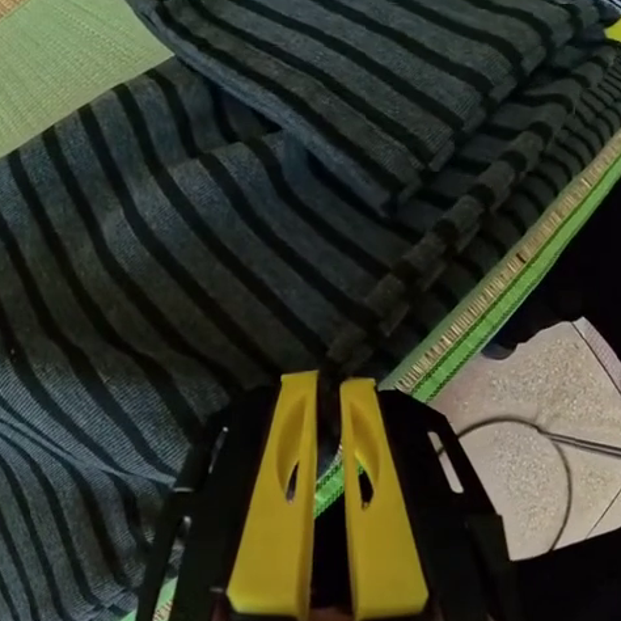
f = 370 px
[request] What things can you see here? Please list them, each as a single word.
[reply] Cloth, mat, gripper, cable, floor
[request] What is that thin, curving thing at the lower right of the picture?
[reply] It's a dark cable looping over the pale tiled floor.
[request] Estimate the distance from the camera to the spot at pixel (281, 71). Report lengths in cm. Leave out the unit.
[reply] 20.2
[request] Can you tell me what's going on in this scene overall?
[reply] A gripper with two yellow fingers is held close to a dark grey fabric item with black stripes, which is partly folded over itself. The fabric lies on a woven mat with a bright green edge. Past the edge of the mat there is a pale tiled floor with a dark cable on it.
